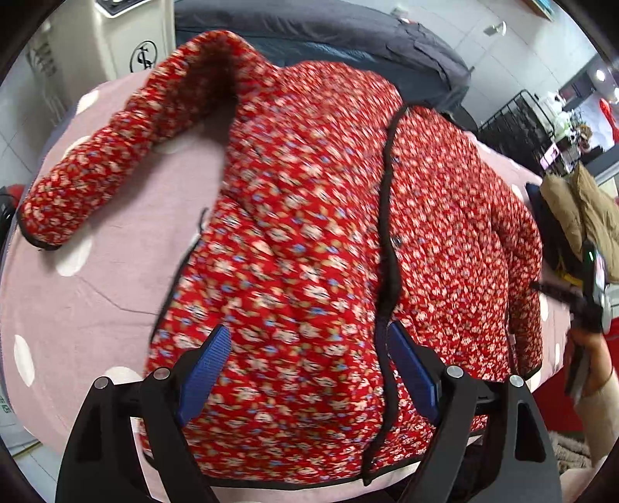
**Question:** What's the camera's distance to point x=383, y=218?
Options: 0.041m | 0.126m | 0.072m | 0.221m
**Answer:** 0.221m

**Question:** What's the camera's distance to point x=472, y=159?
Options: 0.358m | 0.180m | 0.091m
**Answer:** 0.358m

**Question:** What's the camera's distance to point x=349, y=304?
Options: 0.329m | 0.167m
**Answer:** 0.167m

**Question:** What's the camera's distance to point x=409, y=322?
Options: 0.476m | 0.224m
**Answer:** 0.224m

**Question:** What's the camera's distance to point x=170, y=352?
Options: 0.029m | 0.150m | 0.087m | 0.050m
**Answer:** 0.150m

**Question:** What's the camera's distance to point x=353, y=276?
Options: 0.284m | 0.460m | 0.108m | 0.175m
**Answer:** 0.175m

